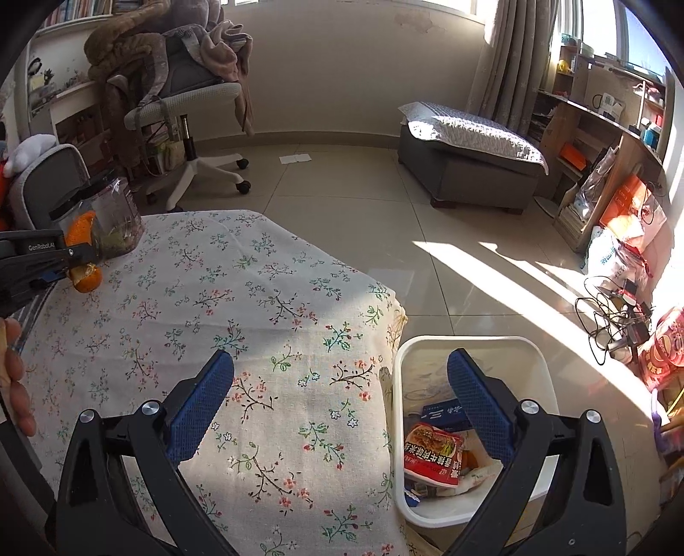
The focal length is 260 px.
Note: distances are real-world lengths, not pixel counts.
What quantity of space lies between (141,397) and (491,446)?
336 millimetres

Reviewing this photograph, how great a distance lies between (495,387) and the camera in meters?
0.08

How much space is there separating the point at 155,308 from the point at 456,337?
1.353ft

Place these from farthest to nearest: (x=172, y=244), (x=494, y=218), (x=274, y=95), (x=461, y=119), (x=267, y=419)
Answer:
(x=274, y=95), (x=494, y=218), (x=461, y=119), (x=172, y=244), (x=267, y=419)

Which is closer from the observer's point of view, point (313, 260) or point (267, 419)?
point (267, 419)

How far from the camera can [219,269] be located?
366 millimetres

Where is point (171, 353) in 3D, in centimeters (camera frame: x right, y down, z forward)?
(-21.0, 9.0, 26.6)

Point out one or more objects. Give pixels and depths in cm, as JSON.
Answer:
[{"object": "office chair", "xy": [187, 108], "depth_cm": 66.5}, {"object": "white bin", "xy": [539, 359], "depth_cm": 27.3}, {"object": "grey ottoman", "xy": [470, 163], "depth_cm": 88.1}, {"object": "red snack wrapper", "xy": [432, 453], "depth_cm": 30.6}]

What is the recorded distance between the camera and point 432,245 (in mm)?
858

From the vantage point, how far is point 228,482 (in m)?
0.17

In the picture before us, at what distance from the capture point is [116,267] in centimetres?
35.6

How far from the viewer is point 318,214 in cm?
95.4

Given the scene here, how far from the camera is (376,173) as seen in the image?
126.1 cm

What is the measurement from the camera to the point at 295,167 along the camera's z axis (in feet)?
4.17

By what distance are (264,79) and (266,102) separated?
0.17 metres

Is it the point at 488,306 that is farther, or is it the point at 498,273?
the point at 498,273

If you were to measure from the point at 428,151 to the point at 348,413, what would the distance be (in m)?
1.07

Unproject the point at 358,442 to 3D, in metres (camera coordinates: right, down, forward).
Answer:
(0.015, 0.147, 0.205)
